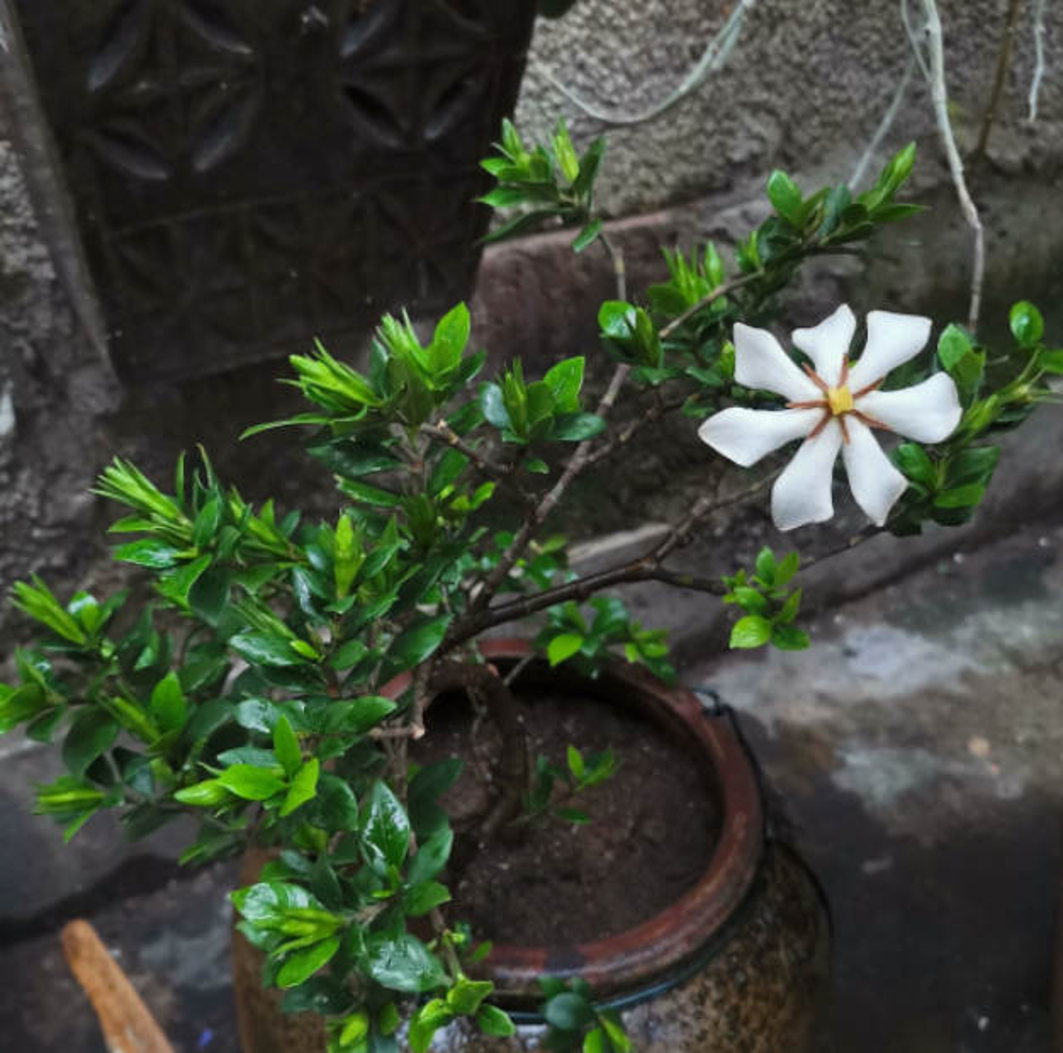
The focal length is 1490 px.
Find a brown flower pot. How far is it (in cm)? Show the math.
Pixel: (671, 957)
Edges: (243, 1018), (814, 885)
Size in the image = sqrt((814 - 243)**2 + (1018 - 885)**2) = 586 px
True size ~ 18.7 cm
Depth = focal length * true size / size in the image = 1490 * 18.7 / 586 = 47.5 cm
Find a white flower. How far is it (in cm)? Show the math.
Pixel: (834, 411)
Edges: (725, 456), (946, 374)
Size in the image = sqrt((946 - 725)**2 + (456 - 374)**2) = 236 px
True size ~ 6.1 cm
Depth = focal length * true size / size in the image = 1490 * 6.1 / 236 = 38.5 cm
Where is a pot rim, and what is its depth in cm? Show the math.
Pixel: (693, 907)
Edges: (605, 996), (700, 703)
Size in the image = sqrt((700 - 605)**2 + (996 - 703)**2) = 308 px
True size ~ 9.8 cm
Depth = focal length * true size / size in the image = 1490 * 9.8 / 308 = 47.4 cm
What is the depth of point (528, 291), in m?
0.651
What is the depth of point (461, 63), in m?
0.475
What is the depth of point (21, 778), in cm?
63.9
